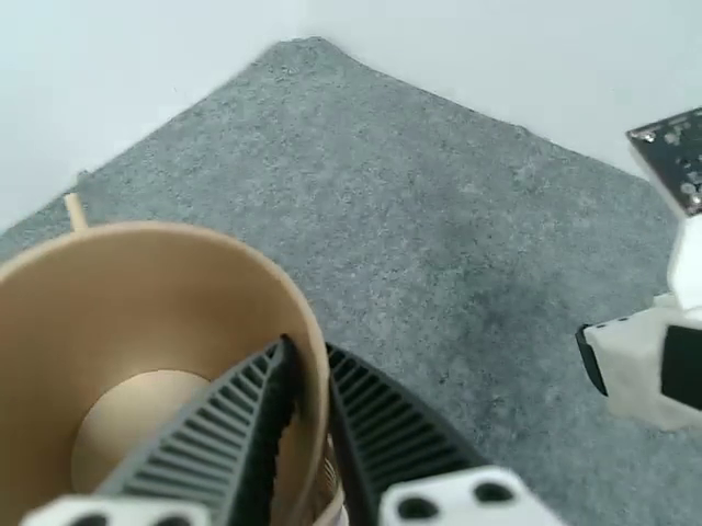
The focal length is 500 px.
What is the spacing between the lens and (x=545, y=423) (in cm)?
27.6

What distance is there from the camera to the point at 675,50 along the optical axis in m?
0.377

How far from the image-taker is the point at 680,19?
15.39 inches

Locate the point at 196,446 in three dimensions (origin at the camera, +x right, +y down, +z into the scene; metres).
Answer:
(-0.025, 0.034, 0.089)

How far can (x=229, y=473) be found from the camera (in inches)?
3.27

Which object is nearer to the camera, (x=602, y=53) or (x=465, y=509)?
(x=465, y=509)

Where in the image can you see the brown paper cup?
(131, 319)

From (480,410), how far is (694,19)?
0.351m

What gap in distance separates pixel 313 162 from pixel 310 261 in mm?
100

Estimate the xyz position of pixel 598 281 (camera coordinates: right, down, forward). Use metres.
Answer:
(0.159, 0.015, 0.308)

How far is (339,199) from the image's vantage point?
15.89 inches

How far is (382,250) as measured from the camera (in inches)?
14.44

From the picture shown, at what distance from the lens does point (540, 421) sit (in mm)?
277

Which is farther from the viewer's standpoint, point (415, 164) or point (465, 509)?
point (415, 164)

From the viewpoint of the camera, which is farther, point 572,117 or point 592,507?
point 572,117

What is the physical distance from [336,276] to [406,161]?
0.113m

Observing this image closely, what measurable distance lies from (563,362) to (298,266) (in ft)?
0.633

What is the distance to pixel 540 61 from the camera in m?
0.411
